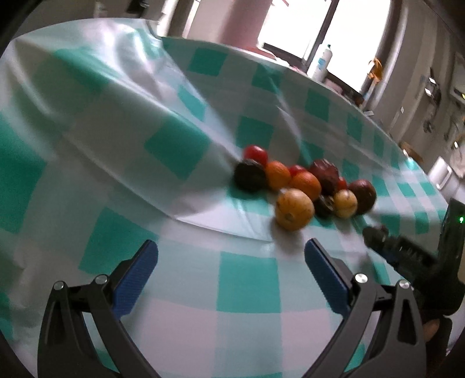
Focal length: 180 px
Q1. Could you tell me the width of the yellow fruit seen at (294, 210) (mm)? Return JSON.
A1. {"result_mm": 44}

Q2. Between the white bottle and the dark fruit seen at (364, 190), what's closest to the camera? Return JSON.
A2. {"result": "dark fruit"}

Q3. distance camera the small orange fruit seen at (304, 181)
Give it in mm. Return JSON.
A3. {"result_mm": 225}

